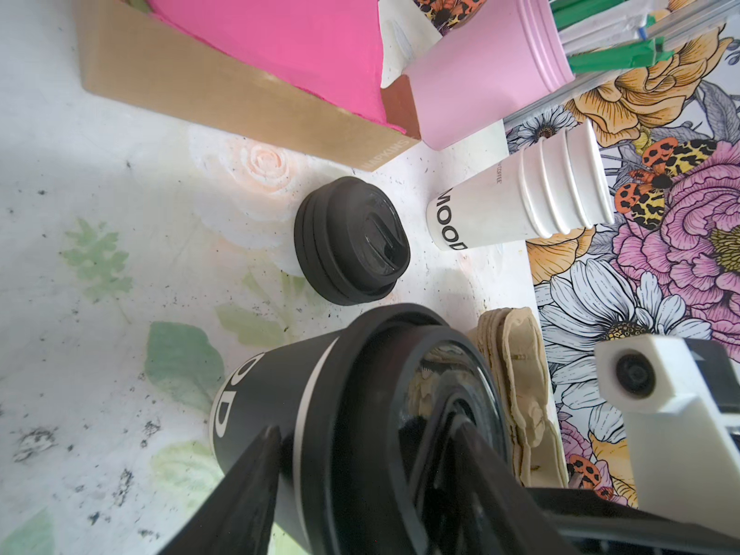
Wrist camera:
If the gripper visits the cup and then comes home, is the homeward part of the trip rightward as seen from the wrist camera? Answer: No.
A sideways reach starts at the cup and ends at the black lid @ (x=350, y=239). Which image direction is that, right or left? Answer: Left.
